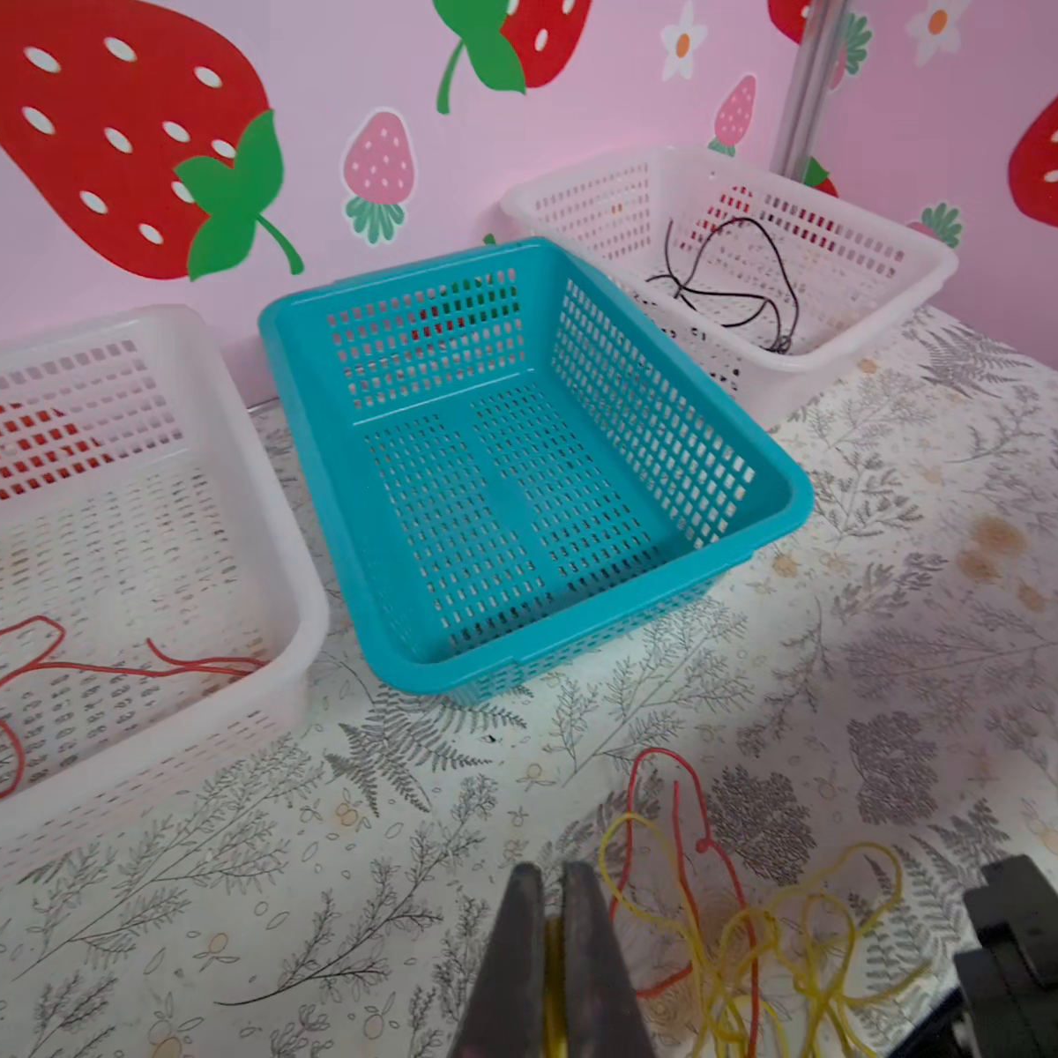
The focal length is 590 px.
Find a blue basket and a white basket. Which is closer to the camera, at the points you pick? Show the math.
Blue basket: pixel (541, 475), depth ≈ 49.2 cm
White basket: pixel (865, 270), depth ≈ 56.2 cm
Comparison: 49.2 < 56.2
Closer to the camera: blue basket
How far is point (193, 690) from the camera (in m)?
0.37
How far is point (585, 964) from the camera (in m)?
0.07
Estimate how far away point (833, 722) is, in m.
0.37
